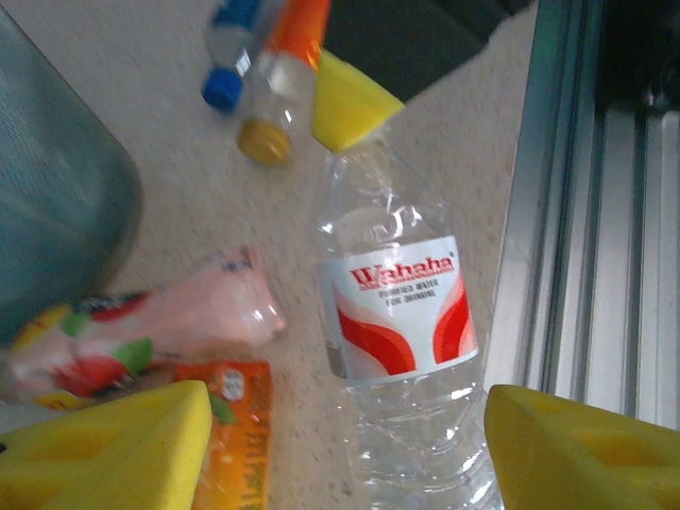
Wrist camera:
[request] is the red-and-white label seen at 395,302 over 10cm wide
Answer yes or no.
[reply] no
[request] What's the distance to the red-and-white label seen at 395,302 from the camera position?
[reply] 15.0cm
